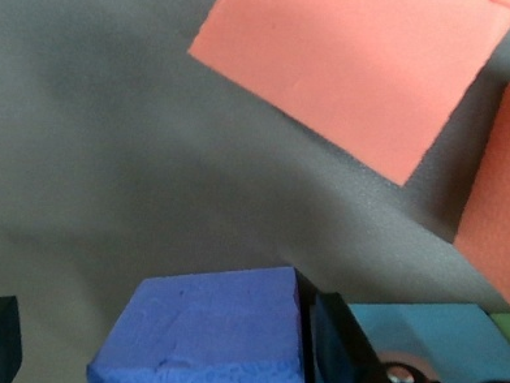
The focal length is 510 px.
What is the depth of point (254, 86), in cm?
12.3
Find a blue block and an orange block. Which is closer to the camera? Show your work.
Blue block: pixel (201, 352), depth ≈ 13.8 cm
Orange block: pixel (368, 3), depth ≈ 11.6 cm
Depths: 11.6 < 13.8
Closer to the camera: orange block
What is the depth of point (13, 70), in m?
0.198
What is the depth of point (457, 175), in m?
0.174
